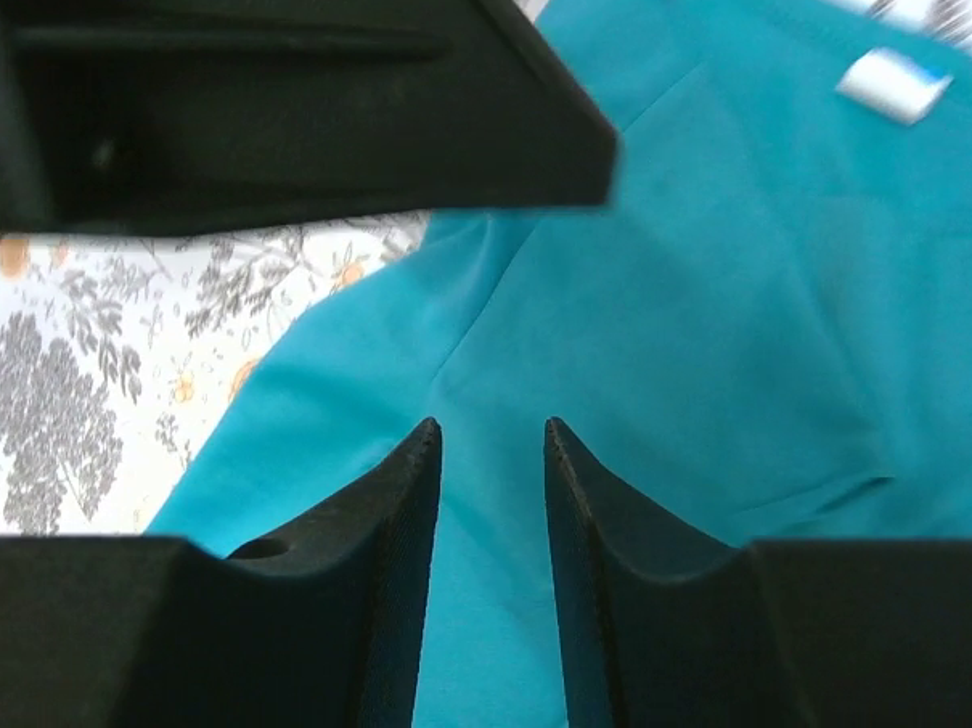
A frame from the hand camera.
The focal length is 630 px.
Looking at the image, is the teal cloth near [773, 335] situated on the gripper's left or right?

Right

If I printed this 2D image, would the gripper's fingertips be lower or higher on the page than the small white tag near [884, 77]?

Lower

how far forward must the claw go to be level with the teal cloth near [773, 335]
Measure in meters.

About 0.044 meters

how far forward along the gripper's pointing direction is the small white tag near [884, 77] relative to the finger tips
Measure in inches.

About 4.0 inches

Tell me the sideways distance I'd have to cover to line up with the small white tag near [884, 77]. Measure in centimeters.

Right 11.6 centimeters

